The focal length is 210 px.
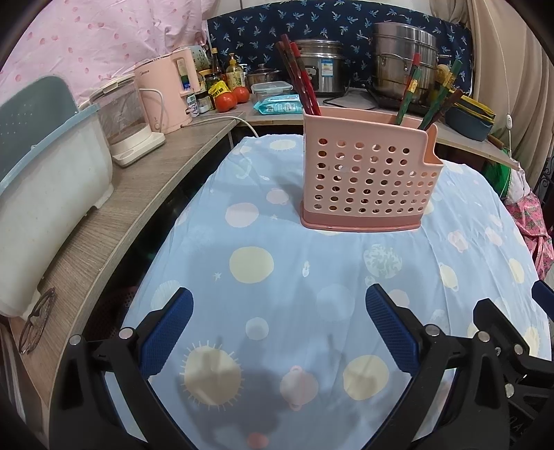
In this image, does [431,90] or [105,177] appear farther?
[431,90]

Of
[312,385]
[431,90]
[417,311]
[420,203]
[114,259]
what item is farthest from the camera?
[431,90]

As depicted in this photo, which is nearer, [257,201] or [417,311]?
[417,311]

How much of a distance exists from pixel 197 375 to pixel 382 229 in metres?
0.282

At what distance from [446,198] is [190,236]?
45.1 cm

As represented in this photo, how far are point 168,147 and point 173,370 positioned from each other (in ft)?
1.544

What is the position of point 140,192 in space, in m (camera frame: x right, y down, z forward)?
(-0.240, -0.056, 0.312)

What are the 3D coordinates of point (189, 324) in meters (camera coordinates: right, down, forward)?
(-0.094, 0.108, 0.197)

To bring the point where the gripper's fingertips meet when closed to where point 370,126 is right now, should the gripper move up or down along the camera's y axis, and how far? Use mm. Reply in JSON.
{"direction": "up", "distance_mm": 130}

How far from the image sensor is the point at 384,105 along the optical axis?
0.627 meters

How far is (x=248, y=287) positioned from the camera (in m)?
0.228

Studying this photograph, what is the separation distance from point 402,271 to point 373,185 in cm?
11.0

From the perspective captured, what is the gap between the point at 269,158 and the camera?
1.355ft

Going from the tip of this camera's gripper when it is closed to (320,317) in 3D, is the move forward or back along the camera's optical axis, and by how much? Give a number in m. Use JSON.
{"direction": "forward", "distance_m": 0.068}

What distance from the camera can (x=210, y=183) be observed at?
0.373 meters

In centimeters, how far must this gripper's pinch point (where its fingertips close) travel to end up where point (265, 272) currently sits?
11.2

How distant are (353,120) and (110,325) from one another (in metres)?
0.625

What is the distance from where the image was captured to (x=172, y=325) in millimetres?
83

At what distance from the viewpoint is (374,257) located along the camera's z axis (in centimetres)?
24.0

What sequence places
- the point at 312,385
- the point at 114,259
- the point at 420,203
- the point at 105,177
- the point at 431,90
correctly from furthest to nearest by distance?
the point at 431,90
the point at 105,177
the point at 420,203
the point at 114,259
the point at 312,385

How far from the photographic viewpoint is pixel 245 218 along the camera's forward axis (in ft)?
0.983

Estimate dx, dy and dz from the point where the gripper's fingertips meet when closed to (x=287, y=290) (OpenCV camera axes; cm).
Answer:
(1.0, 3.7, 9.2)

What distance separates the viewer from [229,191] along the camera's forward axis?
34.5 centimetres

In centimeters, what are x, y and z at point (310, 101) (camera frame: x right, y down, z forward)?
(3.8, -14.1, 21.2)

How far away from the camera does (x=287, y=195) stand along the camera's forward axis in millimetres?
328

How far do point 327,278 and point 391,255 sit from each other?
9.0 cm

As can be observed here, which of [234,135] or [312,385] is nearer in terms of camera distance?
[312,385]
